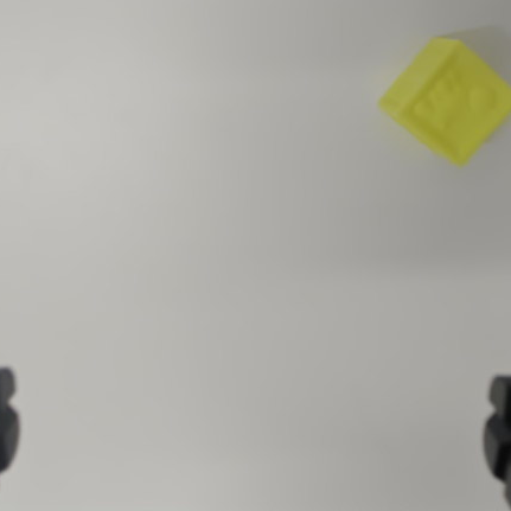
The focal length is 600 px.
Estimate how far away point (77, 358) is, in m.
0.466
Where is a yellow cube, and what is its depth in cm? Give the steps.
Pixel: (452, 101)
Edges: (409, 64), (490, 136)
Size in pixels = sqrt((490 - 409)^2 + (136 - 64)^2) = 108 px
Real size ≈ 6.7 cm
Depth = focal length * real size / size in pixels = 600 * 6.7 / 108 = 37.2 cm
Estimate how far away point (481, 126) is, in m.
0.358
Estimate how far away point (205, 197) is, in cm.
42.6
